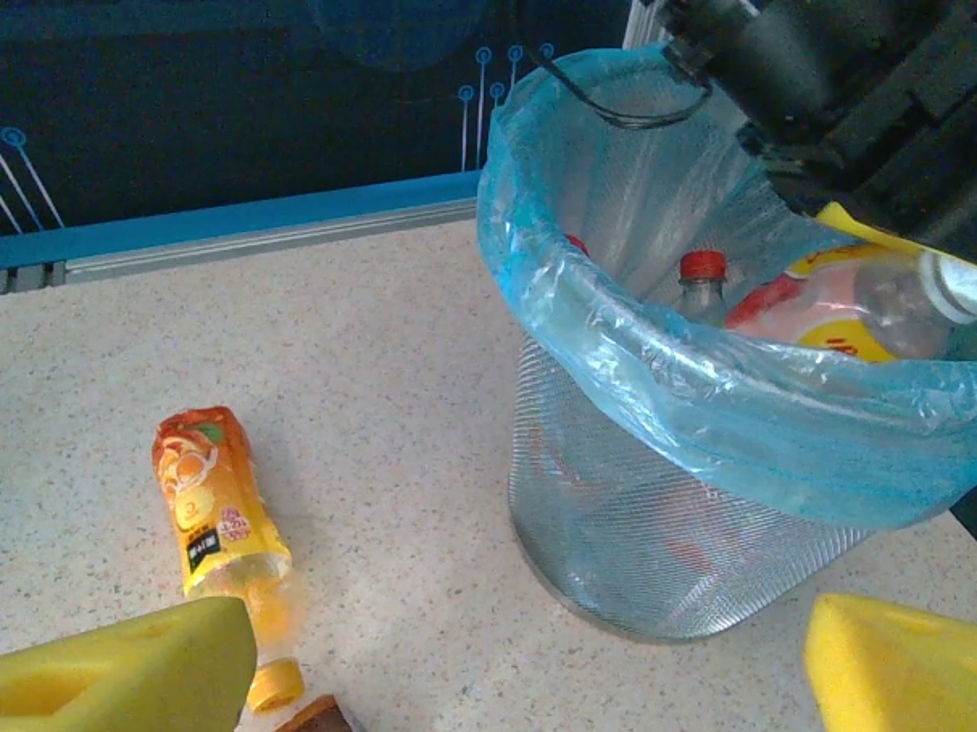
Q: What is the depth gap between the gripper fingertips and the bag-lined bin at (726, 403), along the approach direction only? I need it in cm. Roughly is fine. Leave out the unit.
A: 11
Q: aligned with the bag-lined bin at (726, 403) within 4 centimetres?
A: Nope
Q: What lateral offset separates the orange bottle at (210, 494) from the gripper's fingertips? I need it in cm. Roughly is fine. Leave out the unit. Count left as positive.
A: +20
